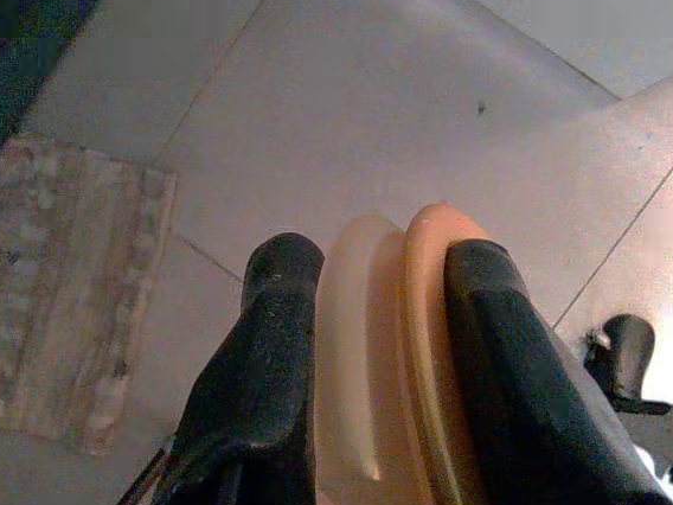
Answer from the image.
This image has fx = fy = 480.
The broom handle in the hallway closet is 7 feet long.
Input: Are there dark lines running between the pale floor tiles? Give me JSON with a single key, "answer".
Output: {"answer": "yes"}
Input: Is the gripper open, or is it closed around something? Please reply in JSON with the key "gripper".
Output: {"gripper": "closed around something"}
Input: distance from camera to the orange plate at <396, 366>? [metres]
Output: Depth: 0.071 meters.
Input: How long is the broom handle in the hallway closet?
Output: The broom handle is 7 feet long.
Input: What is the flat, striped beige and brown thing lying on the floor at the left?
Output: It looks like a rug or mat.
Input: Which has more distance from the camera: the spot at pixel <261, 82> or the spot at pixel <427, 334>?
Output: I'd go with the spot at pixel <261, 82>.
